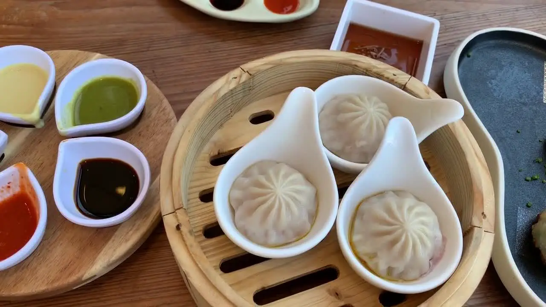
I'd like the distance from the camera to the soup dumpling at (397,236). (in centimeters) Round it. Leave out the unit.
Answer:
33
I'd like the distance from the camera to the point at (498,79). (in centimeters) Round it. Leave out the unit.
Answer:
47
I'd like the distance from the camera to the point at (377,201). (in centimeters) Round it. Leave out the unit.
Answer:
35
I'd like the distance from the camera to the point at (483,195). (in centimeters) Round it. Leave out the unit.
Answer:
33
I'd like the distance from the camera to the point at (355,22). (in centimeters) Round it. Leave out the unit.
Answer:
48
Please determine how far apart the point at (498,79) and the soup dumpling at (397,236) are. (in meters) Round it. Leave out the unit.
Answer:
0.21
